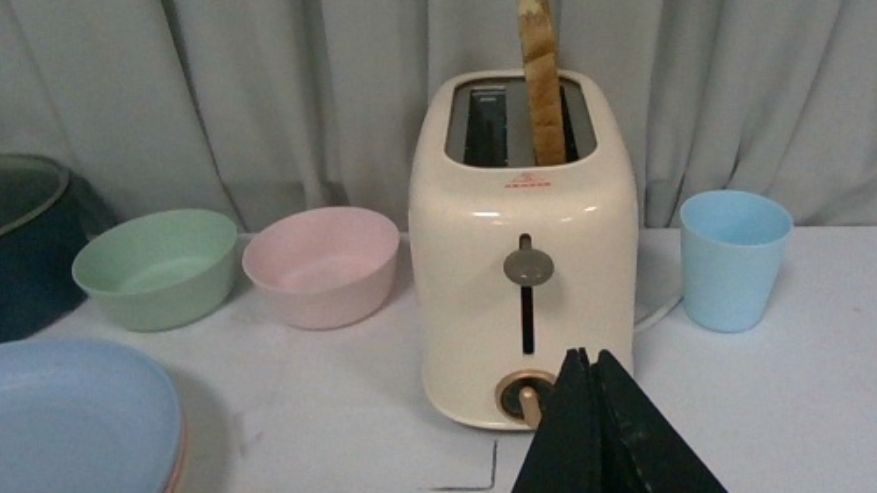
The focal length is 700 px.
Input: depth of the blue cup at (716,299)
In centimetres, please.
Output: 48.2 cm
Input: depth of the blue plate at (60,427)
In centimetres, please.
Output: 42.4 cm
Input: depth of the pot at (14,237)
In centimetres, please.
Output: 48.5 cm
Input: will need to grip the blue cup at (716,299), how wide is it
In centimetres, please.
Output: 6.4 cm
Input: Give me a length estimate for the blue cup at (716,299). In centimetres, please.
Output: 10.0 cm
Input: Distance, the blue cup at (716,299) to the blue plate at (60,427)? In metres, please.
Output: 0.429 m
